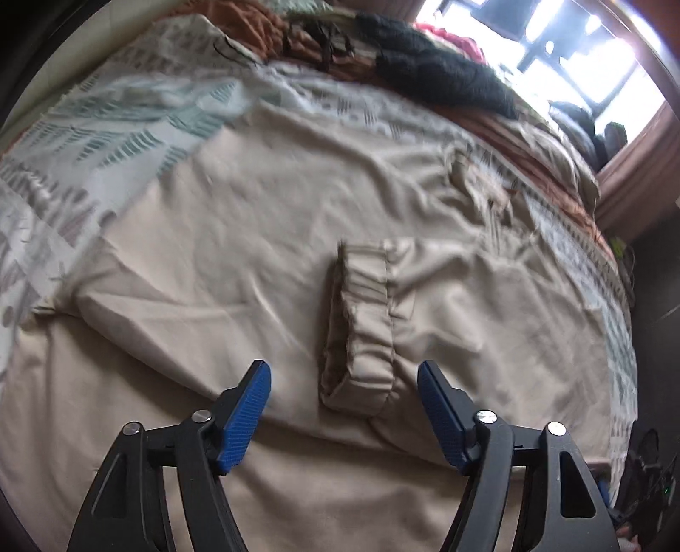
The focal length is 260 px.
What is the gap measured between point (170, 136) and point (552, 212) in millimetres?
703

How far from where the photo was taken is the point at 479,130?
45.2 centimetres

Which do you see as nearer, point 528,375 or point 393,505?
point 393,505

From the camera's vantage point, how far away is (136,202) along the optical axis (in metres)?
0.14

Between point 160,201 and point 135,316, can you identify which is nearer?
point 135,316

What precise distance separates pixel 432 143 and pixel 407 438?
0.41m

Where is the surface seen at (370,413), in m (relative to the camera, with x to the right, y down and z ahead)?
(0.016, 0.062, 0.127)

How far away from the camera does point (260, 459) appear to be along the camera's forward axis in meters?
0.11

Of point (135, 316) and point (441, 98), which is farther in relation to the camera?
point (441, 98)

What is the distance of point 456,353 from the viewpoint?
149mm

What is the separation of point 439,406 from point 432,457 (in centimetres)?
7.2

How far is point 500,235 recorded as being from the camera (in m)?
0.28

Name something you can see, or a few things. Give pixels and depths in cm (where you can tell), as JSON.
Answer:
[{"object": "beige garment", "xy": [238, 221], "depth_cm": 17.1}, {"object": "patterned bedspread", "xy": [128, 115]}]

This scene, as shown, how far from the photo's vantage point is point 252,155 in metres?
0.20

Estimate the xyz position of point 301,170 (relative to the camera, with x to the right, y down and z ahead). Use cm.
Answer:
(-3.6, -11.1, 21.2)

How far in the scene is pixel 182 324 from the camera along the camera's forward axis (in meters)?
0.12

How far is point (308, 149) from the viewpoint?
0.743 feet

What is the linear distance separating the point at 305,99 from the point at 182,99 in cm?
17.9
